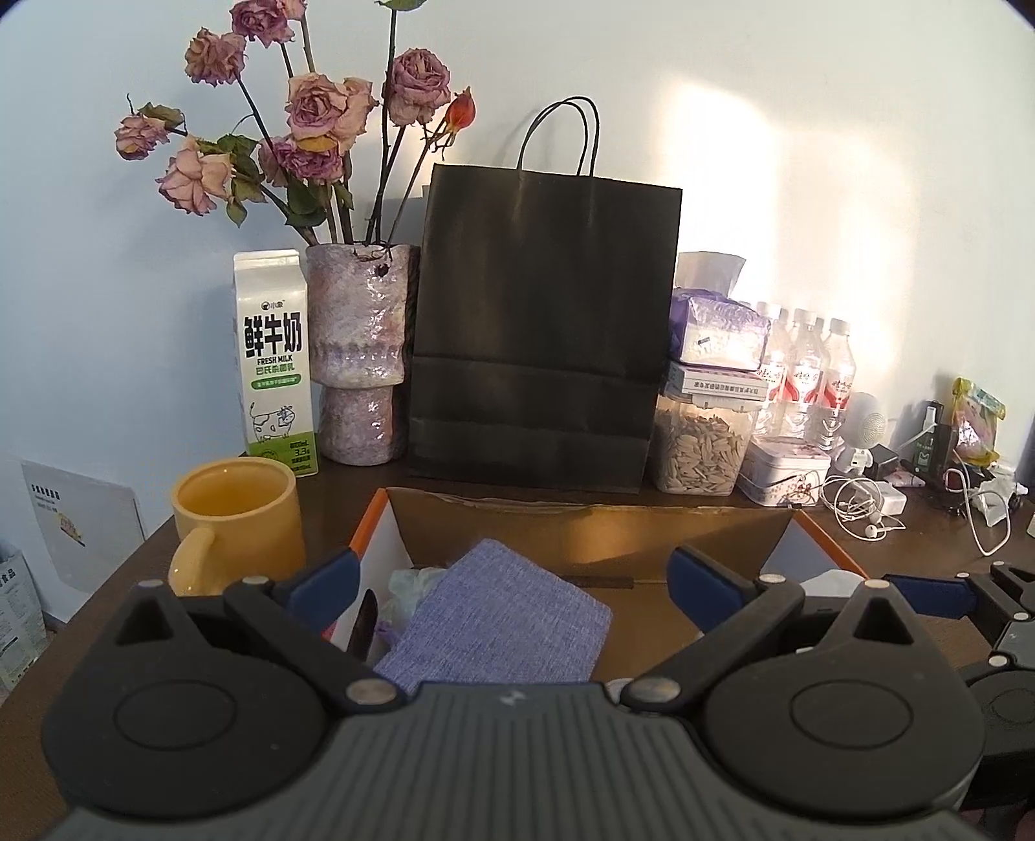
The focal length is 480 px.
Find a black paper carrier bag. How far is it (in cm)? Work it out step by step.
Pixel: (540, 331)
Endpoints: (420, 288), (667, 311)
Apparent size = sqrt((667 - 420)^2 + (311 - 288)^2) = 248 px
Physical size ≈ 24.5 cm
Distance = focal length * physical size / apparent size = 480 * 24.5 / 248 = 47.4 cm
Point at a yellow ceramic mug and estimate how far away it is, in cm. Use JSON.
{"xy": [236, 523], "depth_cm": 25.8}
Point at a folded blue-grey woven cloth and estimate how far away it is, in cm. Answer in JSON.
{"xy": [497, 624], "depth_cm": 23.1}
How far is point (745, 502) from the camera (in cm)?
50.9
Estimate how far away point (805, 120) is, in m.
0.46
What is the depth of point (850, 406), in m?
0.57
